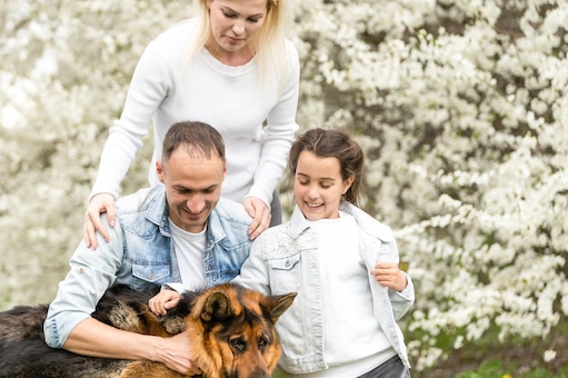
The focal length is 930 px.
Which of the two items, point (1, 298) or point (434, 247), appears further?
point (1, 298)

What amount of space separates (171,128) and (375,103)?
14.1 ft

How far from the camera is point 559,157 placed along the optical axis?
6678 mm

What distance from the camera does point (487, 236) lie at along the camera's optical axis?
789 centimetres

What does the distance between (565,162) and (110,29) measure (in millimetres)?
4545

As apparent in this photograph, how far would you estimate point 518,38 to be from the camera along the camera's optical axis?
7.32 metres

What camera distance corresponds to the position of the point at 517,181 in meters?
6.71

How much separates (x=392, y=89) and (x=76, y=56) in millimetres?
3460

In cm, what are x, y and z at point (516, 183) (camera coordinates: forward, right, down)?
(656, 164, -4)

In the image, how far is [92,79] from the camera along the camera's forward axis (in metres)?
9.01

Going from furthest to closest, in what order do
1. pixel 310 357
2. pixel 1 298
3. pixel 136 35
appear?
pixel 1 298
pixel 136 35
pixel 310 357

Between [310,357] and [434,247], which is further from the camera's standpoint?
[434,247]

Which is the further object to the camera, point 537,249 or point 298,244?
point 537,249

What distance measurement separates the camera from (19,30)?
9.55m

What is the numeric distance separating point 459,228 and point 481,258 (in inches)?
27.5

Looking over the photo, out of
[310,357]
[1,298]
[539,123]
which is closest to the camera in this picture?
[310,357]

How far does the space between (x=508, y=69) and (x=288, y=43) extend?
3.19 meters

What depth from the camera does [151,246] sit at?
4.20 m

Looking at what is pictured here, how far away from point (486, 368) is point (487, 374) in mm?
128

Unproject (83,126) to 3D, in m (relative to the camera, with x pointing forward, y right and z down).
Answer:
(8.66, -1.87, -0.59)

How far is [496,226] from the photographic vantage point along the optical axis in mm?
6580

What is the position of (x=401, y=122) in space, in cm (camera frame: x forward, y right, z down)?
(840, 106, -60)

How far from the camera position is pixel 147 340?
155 inches
